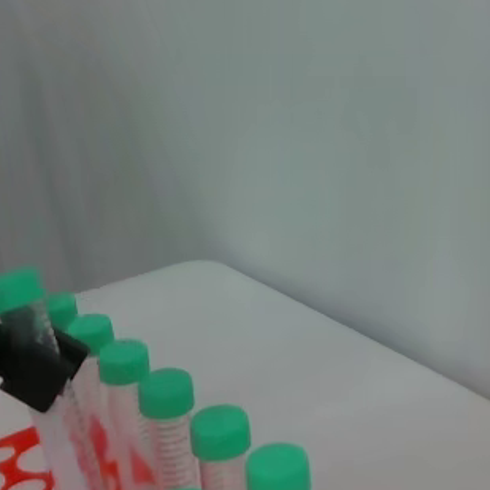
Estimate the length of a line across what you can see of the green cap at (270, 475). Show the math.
Physical span ≈ 1.8 cm
Endpoints: (248, 477), (308, 472)
Span in the image = √((308 − 248)² + (477 − 472)²) = 60 px
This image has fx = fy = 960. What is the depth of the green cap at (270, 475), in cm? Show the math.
Distance from the camera = focal length × physical span ÷ span in the image = 960 × 1.8 ÷ 60 = 28.8 cm
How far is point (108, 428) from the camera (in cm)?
38.5
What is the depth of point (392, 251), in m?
0.569
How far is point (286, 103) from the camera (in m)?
0.625
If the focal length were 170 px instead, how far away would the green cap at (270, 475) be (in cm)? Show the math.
Distance from the camera = focal length × physical span ÷ span in the image = 170 × 1.8 ÷ 60 = 5.1 cm
